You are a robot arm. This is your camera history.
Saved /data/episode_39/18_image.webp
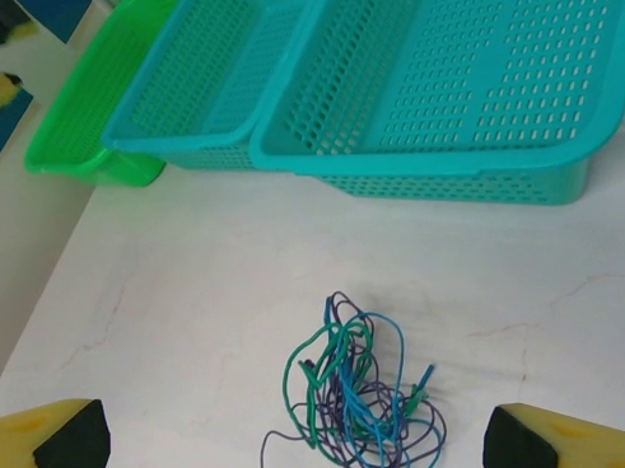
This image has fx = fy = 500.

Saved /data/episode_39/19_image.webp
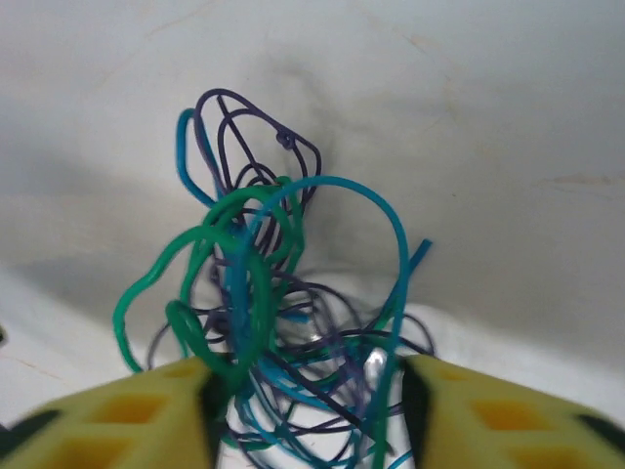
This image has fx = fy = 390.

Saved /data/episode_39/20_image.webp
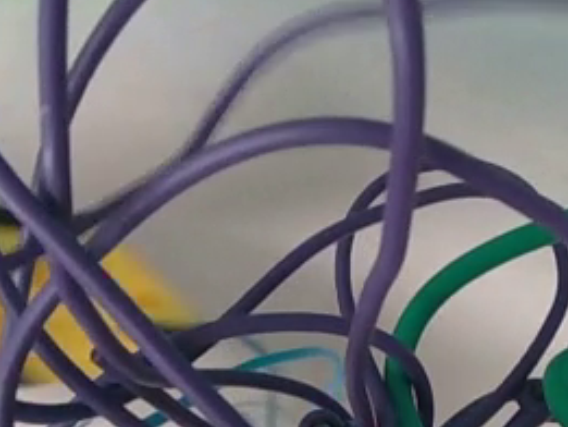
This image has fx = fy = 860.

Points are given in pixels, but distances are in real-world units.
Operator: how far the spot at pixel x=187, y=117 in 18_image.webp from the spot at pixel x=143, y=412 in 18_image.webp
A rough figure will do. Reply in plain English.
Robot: The vector from the spot at pixel x=187, y=117 in 18_image.webp to the spot at pixel x=143, y=412 in 18_image.webp has a length of 369 mm.
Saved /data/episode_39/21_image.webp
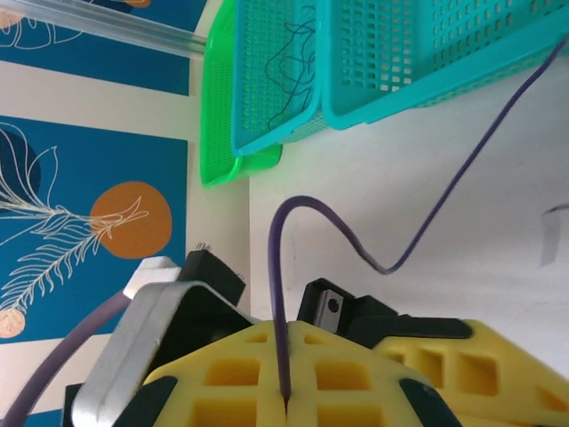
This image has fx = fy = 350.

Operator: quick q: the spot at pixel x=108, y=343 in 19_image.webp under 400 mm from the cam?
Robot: yep
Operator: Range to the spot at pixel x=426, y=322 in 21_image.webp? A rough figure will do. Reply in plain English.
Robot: The range from the camera to the spot at pixel x=426, y=322 in 21_image.webp is 108 mm.
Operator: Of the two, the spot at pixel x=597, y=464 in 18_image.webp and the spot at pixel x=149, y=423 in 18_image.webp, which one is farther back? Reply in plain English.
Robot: From the camera's viewpoint, the farther of the spot at pixel x=597, y=464 in 18_image.webp and the spot at pixel x=149, y=423 in 18_image.webp is the spot at pixel x=149, y=423 in 18_image.webp.
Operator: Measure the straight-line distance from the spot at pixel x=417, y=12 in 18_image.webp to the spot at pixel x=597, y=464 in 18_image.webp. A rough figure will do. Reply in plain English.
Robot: A string stretched from the spot at pixel x=417, y=12 in 18_image.webp to the spot at pixel x=597, y=464 in 18_image.webp would measure 541 mm.
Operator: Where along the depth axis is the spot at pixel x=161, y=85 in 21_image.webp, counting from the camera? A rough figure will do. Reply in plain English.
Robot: Seen from the camera, the spot at pixel x=161, y=85 in 21_image.webp lies at a depth of 789 mm.
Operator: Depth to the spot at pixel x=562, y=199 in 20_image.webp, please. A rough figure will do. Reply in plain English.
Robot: Seen from the camera, the spot at pixel x=562, y=199 in 20_image.webp lies at a depth of 252 mm.
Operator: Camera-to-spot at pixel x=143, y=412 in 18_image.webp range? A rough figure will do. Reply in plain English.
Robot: The picture puts the spot at pixel x=143, y=412 in 18_image.webp at a depth of 479 mm.
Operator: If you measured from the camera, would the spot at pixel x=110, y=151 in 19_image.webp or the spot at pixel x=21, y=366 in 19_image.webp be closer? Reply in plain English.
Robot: The nearer to the camera, of the spot at pixel x=110, y=151 in 19_image.webp and the spot at pixel x=21, y=366 in 19_image.webp, is the spot at pixel x=110, y=151 in 19_image.webp.
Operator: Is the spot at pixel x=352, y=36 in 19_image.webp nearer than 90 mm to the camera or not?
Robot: nope
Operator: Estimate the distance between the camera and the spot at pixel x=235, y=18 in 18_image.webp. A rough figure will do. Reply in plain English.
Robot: Looking through the camera, the spot at pixel x=235, y=18 in 18_image.webp is about 696 mm away.
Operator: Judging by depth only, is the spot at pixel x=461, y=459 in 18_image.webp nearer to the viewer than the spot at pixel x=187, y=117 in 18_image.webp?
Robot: yep
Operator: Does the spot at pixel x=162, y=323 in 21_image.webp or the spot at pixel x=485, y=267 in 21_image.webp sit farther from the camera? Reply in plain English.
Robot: For the spot at pixel x=162, y=323 in 21_image.webp versus the spot at pixel x=485, y=267 in 21_image.webp, the deeper object is the spot at pixel x=485, y=267 in 21_image.webp.
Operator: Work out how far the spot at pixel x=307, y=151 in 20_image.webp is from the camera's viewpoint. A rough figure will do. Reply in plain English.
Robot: Looking through the camera, the spot at pixel x=307, y=151 in 20_image.webp is about 332 mm away.
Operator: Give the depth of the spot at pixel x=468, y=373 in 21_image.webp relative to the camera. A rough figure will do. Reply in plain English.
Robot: From the lens, the spot at pixel x=468, y=373 in 21_image.webp is about 94 mm away.
